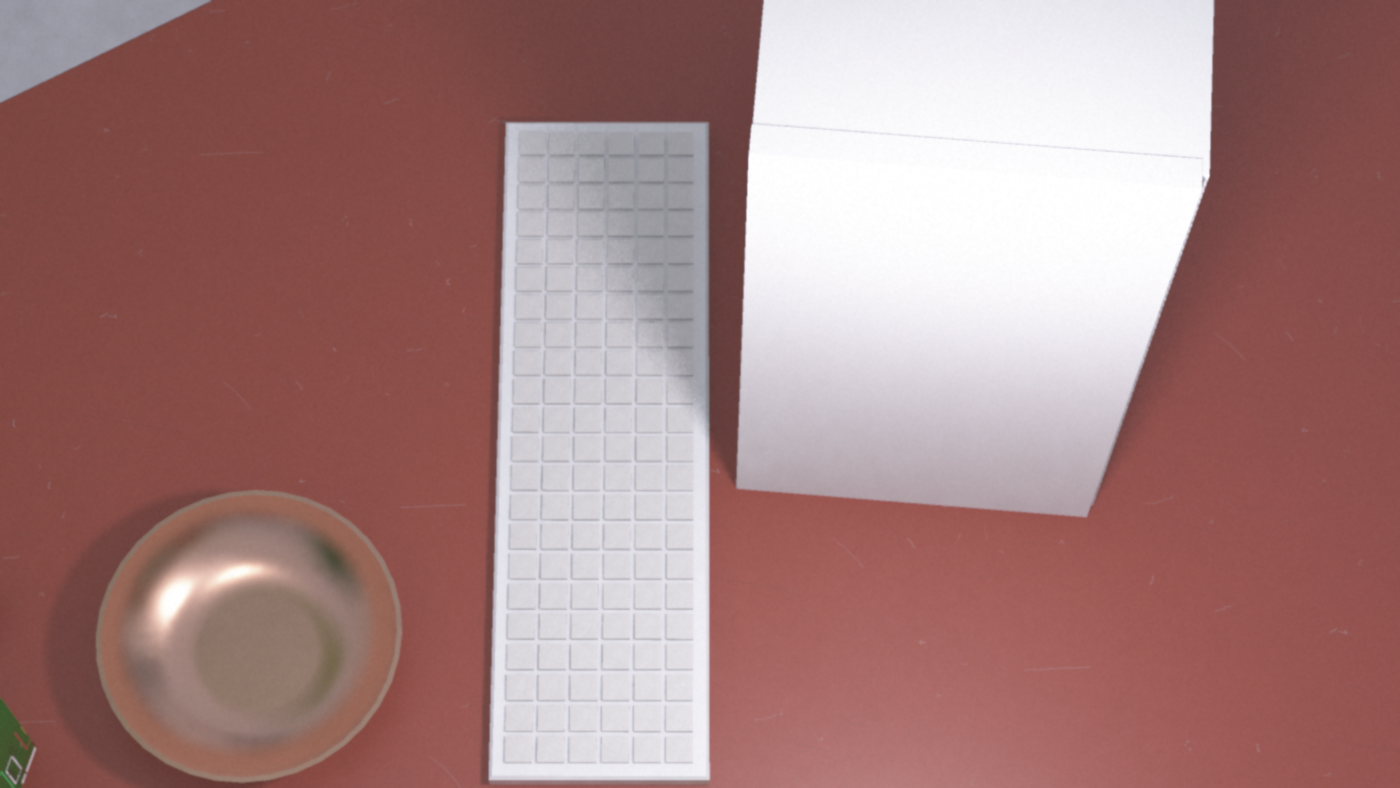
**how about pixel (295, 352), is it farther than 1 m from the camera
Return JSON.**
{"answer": true}

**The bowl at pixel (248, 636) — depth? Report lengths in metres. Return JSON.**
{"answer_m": 1.86}

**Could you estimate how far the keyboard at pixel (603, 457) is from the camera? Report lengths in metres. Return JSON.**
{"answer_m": 1.89}

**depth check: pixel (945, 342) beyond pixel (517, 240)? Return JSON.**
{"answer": false}

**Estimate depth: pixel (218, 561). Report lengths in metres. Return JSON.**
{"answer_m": 1.87}

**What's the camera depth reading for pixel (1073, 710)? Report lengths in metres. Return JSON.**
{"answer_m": 1.85}

